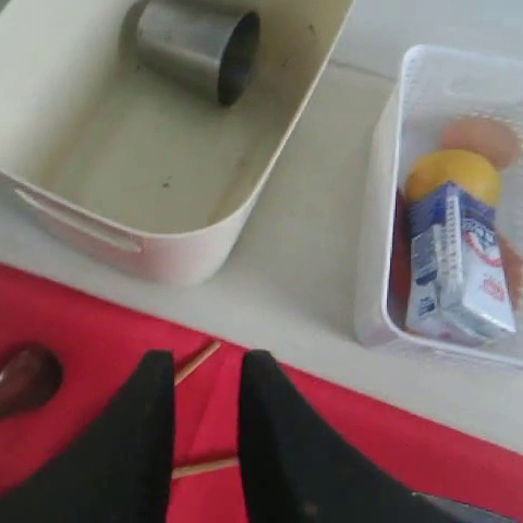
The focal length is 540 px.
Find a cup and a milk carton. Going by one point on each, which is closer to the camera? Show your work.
Cup: at (196, 43), depth ≈ 40.4 cm
Milk carton: at (457, 262), depth ≈ 31.6 cm
Comparison: 31.6 < 40.4
Answer: milk carton
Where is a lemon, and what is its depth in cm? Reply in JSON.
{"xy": [452, 175], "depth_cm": 38.0}
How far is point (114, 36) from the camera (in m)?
0.42
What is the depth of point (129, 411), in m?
0.09
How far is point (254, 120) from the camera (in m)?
0.45
